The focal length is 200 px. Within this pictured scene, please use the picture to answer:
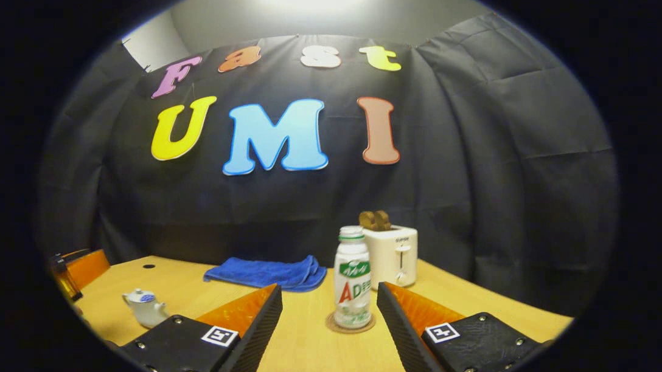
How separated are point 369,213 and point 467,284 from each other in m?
0.352

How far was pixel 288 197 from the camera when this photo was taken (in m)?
0.582

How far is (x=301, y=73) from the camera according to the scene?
2.206ft

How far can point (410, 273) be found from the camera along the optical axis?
1.267 ft

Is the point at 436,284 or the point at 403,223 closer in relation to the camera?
the point at 436,284

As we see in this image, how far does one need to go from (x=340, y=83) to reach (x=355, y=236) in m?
0.683

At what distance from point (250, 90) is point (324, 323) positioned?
2.809ft

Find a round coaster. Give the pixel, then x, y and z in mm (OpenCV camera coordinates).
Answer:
(350,331), at (35, 274, 238)

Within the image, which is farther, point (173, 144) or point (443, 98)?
point (443, 98)

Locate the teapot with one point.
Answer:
[145,306]

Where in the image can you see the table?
(314, 362)

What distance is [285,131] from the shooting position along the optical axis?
0.600 meters

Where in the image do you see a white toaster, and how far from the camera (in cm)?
[392, 254], 38.3 cm

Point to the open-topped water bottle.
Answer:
[352, 277]

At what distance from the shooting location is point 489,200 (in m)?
0.511

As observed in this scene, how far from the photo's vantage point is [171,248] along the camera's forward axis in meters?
0.524

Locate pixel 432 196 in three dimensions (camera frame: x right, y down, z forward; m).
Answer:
(0.370, 0.037, 0.637)

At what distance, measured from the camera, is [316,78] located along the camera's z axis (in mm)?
672

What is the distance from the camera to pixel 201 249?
546mm

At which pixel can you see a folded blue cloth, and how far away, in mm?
(268, 273), 462 mm

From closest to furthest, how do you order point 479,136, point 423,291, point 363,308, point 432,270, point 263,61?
point 363,308
point 423,291
point 432,270
point 479,136
point 263,61

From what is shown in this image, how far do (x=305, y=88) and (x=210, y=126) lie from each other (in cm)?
38.2

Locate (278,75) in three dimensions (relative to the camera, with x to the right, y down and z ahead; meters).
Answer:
(-0.211, -0.528, 0.664)
